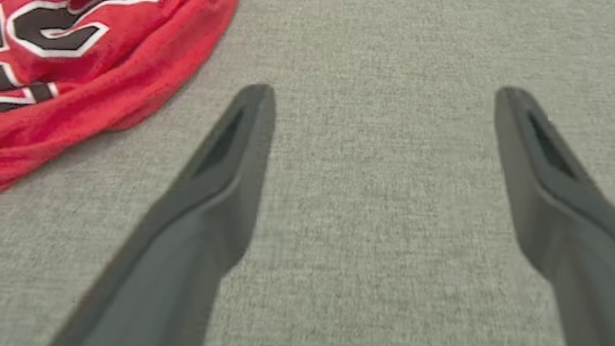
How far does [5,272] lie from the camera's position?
0.189 m

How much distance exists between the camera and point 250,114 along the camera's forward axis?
95 millimetres

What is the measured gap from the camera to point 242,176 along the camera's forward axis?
0.281 feet

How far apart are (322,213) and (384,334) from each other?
0.046 metres

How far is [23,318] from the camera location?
0.179 m

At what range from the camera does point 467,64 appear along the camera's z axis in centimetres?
24.5

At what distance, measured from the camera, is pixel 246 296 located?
17.9cm

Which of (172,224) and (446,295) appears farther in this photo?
(446,295)

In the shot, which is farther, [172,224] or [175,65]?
[175,65]

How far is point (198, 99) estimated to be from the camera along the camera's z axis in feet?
0.770

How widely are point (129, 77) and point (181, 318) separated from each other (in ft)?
0.547

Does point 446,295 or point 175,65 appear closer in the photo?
point 446,295

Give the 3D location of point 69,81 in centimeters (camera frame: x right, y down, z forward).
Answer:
(-9.1, -3.6, 21.9)

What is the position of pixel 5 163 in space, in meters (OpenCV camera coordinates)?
(-0.105, -0.004, 0.205)

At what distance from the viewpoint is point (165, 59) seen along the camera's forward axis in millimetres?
233

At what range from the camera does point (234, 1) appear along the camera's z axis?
0.906 feet

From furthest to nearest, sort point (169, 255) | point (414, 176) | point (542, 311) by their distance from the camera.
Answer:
point (414, 176) > point (542, 311) > point (169, 255)

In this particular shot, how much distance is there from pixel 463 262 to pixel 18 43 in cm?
17.6

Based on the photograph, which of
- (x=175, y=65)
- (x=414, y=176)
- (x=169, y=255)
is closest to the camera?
(x=169, y=255)

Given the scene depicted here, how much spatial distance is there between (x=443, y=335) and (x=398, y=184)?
0.055 metres

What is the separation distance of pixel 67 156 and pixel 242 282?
88mm

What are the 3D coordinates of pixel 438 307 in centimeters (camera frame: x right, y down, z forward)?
(4.0, 4.0, 17.4)

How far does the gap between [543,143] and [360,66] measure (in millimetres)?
164
